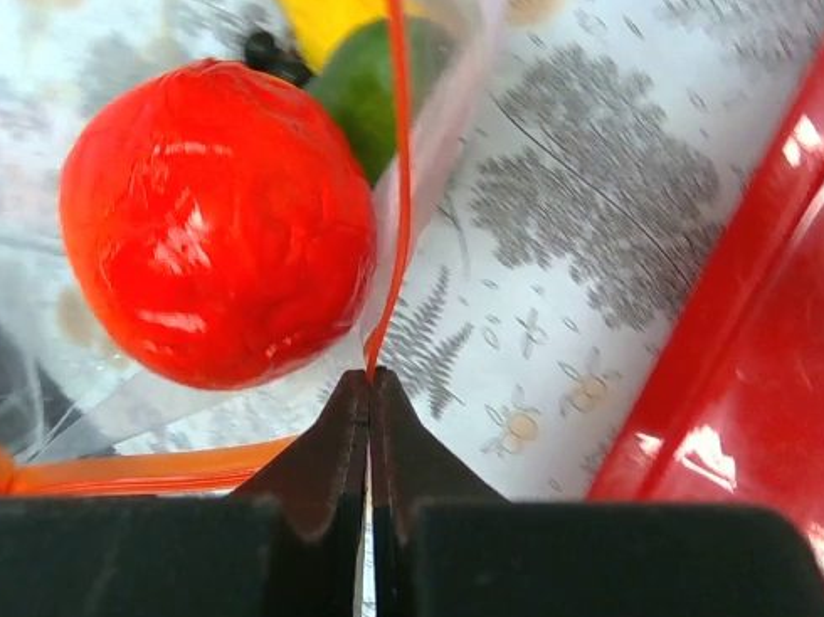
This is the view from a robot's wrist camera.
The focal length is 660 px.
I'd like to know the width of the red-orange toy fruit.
~6.6 centimeters.

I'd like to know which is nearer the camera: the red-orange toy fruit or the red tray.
The red-orange toy fruit.

